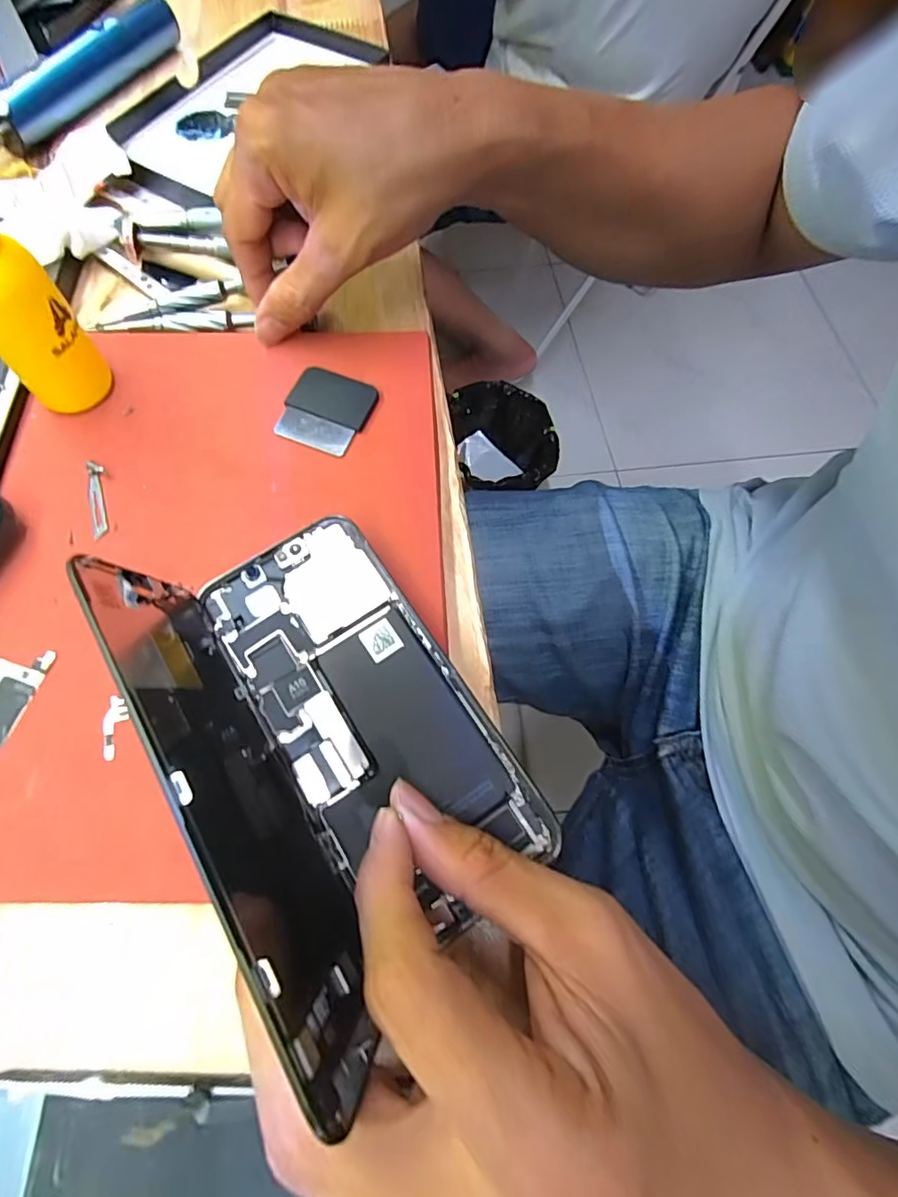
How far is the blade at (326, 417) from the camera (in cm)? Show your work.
Opposite edges: (287, 396), (364, 427)
Real size ≈ 4.0 cm
Apparent size = √((364 − 287)² + (427 − 396)²) = 83 px
Focal length ≈ 530 px
Distance = focal length × real size / apparent size = 530 × 4.0 / 83 = 25.5 cm
